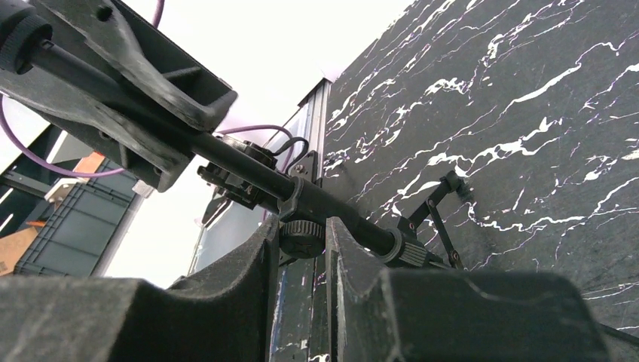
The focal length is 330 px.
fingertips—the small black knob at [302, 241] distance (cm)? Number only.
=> 0.9
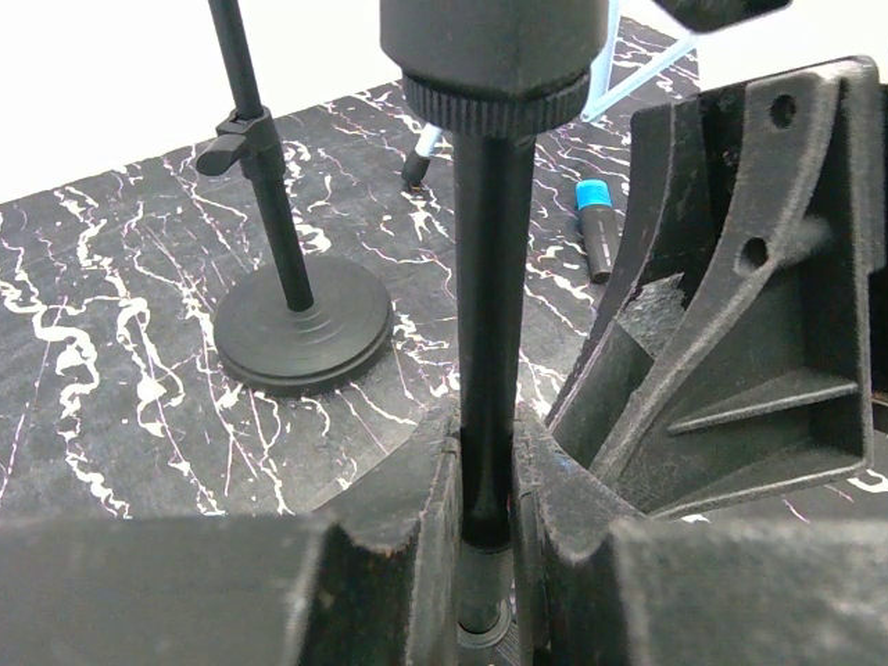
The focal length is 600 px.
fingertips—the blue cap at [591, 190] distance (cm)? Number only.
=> 36.4
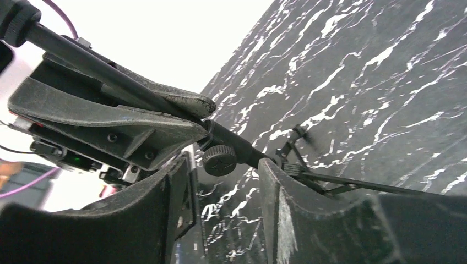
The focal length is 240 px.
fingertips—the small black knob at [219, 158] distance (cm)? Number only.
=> 0.5
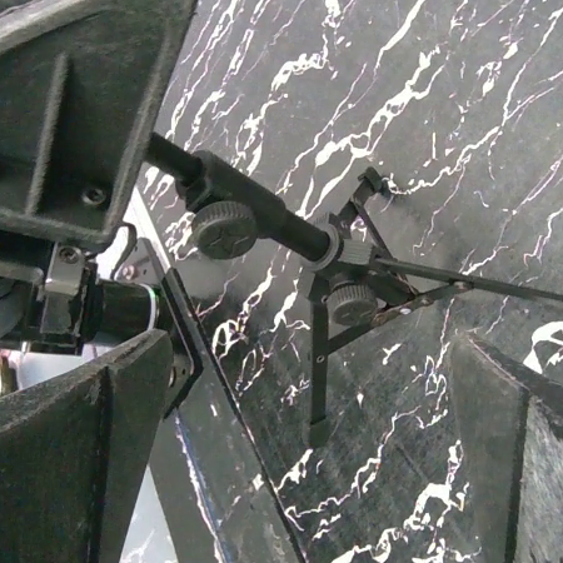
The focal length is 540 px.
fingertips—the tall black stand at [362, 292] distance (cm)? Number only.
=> 8.5
